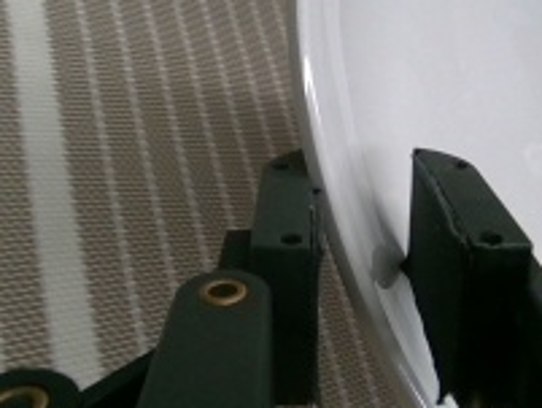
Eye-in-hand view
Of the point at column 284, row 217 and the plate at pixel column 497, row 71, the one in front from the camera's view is the point at column 284, row 217.
